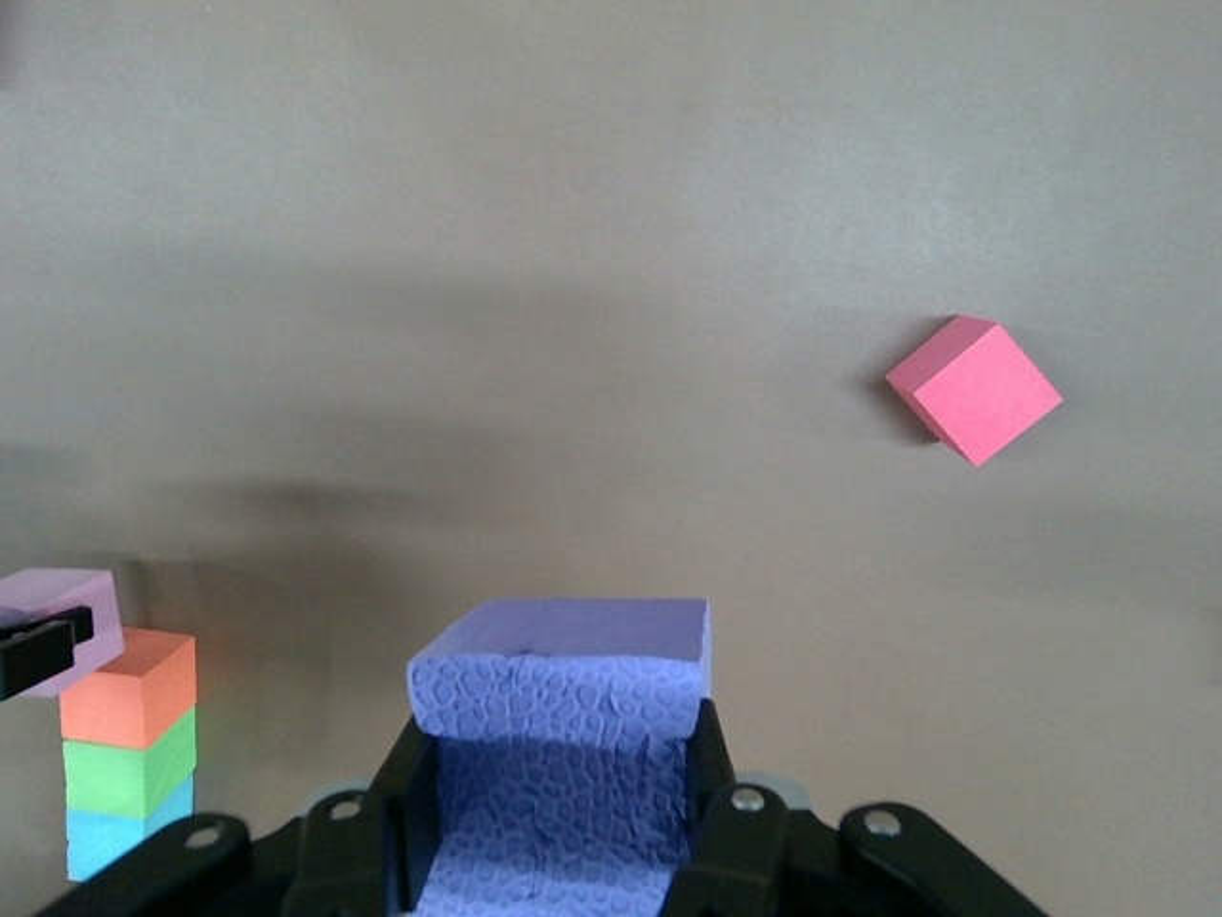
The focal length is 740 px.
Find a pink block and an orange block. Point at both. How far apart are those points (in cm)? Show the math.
Pink block: at (969, 381), depth ≈ 41.2 cm
Orange block: at (142, 692), depth ≈ 49.6 cm
Difference across the image ≈ 55.7 cm
Depth difference = 49.6 − 41.2 = 8.4 cm
Distance = √(difference across the image² + depth difference²) = √(55.7² + 8.4²) = 56.3 cm
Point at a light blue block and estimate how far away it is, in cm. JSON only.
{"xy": [100, 839], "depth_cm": 52.8}
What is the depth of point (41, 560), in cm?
55.5
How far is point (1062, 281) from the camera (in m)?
0.449
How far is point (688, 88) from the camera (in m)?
0.437
